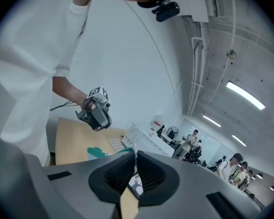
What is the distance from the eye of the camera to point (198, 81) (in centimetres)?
183.9

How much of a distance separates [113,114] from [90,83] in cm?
51.1

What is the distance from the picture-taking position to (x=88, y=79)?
0.624m

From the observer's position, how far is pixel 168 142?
9.527 feet

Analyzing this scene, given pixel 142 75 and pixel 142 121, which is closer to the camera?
pixel 142 75

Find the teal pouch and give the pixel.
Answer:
(99, 153)

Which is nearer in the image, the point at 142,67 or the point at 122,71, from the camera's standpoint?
the point at 122,71

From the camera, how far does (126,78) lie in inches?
36.09

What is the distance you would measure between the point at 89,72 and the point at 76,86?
18.2 cm

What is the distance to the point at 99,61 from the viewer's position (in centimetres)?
61.9

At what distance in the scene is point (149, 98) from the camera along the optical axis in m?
1.450

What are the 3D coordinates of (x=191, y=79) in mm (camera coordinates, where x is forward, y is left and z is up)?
(2960, -2561, 1438)

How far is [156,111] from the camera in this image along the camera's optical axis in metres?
1.899

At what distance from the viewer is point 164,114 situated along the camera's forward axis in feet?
7.926

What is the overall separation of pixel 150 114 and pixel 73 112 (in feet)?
4.979

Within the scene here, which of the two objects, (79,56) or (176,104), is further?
(176,104)

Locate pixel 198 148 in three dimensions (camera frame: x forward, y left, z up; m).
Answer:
(3.143, -3.526, -2.170)

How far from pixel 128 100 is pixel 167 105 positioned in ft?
5.169
